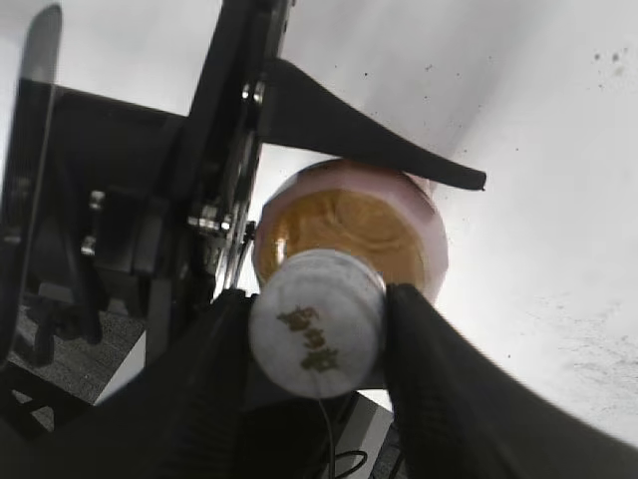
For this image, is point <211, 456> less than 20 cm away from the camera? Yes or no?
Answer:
yes
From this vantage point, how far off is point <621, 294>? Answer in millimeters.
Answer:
Somewhere near 297 mm.
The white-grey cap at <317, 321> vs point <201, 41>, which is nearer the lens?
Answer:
Pretty sure it's the white-grey cap at <317, 321>.
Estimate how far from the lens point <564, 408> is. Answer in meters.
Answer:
Approximately 0.318 m.
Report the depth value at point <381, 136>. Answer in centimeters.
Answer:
It's roughly 13.9 cm from the lens.
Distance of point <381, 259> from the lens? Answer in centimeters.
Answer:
Maybe 13.5 cm.
